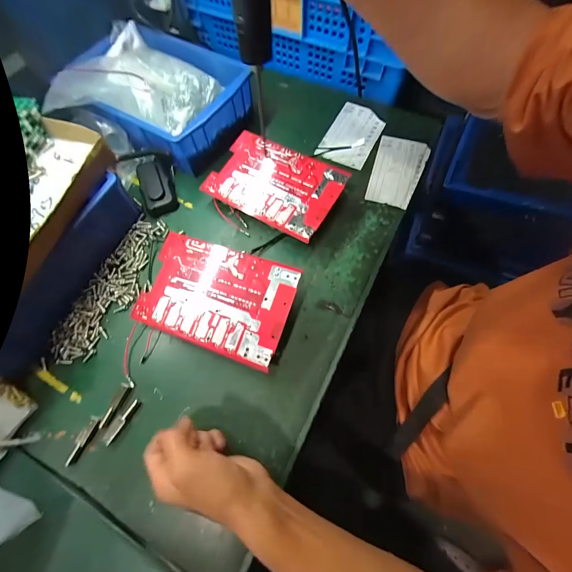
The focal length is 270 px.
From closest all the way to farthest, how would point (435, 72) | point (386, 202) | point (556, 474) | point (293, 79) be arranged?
point (556, 474)
point (435, 72)
point (386, 202)
point (293, 79)

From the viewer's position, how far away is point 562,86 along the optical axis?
0.21 metres

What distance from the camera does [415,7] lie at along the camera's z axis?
0.23 metres

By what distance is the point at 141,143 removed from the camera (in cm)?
46.9

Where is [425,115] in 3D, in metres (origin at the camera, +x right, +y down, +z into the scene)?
(0.276, -0.336, 0.540)

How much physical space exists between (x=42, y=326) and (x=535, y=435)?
566mm

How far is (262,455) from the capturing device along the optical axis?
1.032 ft

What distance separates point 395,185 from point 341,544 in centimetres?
46.8

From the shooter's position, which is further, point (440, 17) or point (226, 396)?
point (226, 396)

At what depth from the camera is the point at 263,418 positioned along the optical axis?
1.076ft

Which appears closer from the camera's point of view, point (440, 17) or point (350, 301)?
point (440, 17)

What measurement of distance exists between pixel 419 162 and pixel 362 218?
162 millimetres

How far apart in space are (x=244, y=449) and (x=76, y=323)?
10.90 inches

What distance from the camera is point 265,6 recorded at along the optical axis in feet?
0.77

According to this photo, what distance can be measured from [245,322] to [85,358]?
220 millimetres

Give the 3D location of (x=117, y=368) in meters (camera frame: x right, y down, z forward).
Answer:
(-0.218, 0.107, 0.354)

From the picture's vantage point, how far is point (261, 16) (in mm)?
237

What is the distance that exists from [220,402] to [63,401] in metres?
0.20

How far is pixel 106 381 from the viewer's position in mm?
346

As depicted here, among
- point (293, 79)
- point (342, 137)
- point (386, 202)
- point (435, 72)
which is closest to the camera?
point (435, 72)

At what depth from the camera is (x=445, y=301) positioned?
1.523 ft

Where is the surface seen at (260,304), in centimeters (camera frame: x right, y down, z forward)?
(-3.2, 2.2, 33.7)

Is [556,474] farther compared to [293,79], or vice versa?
[293,79]
